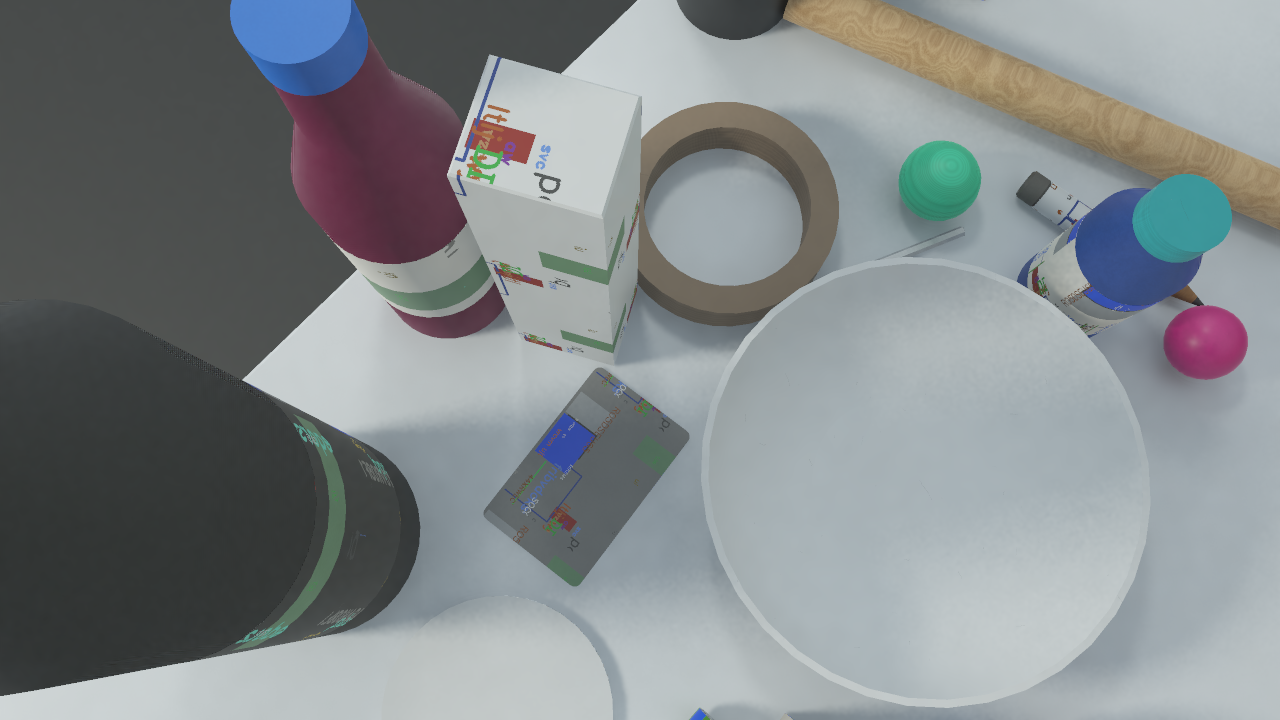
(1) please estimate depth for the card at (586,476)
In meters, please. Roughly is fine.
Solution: Around 0.46 metres
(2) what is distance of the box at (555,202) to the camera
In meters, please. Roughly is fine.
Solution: Around 0.28 metres
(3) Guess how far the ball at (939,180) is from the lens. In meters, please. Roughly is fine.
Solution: Around 0.46 metres
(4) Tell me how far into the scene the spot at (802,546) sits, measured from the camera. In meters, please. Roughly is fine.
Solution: Around 0.45 metres
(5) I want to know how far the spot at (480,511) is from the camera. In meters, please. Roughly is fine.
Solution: Around 0.46 metres
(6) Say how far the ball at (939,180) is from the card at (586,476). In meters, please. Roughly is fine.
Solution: Around 0.21 metres
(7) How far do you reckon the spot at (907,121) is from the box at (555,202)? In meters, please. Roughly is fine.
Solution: Around 0.28 metres
